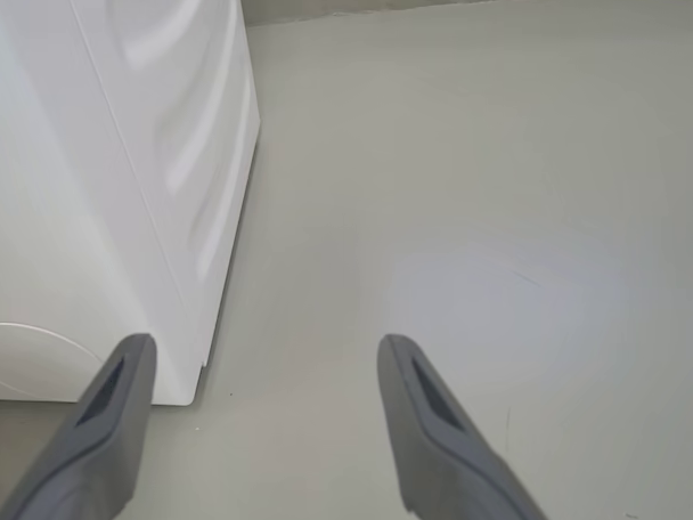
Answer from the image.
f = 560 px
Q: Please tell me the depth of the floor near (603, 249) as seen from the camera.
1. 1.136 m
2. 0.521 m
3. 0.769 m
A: 2
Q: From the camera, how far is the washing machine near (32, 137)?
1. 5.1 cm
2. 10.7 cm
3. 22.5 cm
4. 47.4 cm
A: 3
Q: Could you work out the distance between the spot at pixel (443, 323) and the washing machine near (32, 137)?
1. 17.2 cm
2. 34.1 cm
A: 2
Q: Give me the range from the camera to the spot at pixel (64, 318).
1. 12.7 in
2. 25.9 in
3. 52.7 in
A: 1
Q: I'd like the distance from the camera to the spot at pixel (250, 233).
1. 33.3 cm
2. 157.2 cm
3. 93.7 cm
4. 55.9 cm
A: 4
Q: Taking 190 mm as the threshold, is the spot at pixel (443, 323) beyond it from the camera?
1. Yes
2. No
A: 1
